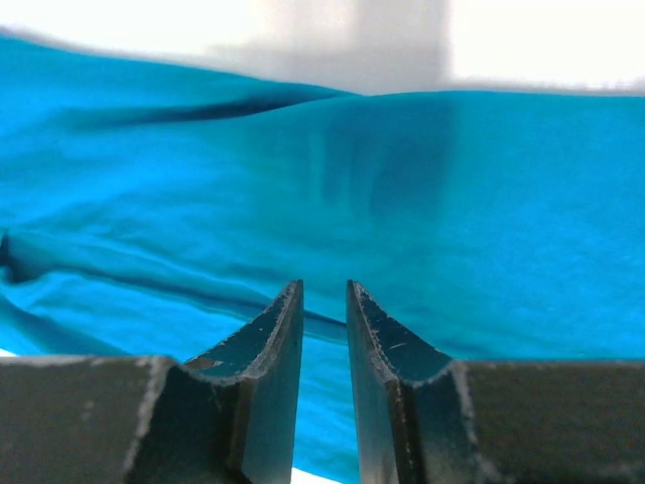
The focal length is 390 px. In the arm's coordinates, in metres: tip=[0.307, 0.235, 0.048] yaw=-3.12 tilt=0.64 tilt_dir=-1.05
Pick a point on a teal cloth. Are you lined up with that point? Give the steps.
Teal cloth: pixel (168, 192)
Where the gripper would land if lowered straight down: (339, 258)
Offset right in the picture ≈ -0.086 m
Offset up in the picture ≈ 0.025 m
Picture right, in the arm's axes = (cos(yaw), sin(yaw)) = (cos(-3.12), sin(-3.12)) = (-1.000, -0.022)
Picture up, in the arm's axes = (-sin(yaw), cos(yaw)) = (0.022, -1.000)
Move = offset right · picture right + offset up · picture up = -0.086 · (-1.000, -0.022) + 0.025 · (0.022, -1.000) = (0.087, -0.023) m
Target = tip + move = (0.307, 0.235) + (0.087, -0.023) = (0.394, 0.212) m
Length of the move = √(0.087² + (-0.023)²) = 0.090 m
Lined up (within 0.02 m)? 0.090 ≥ 0.02, so no
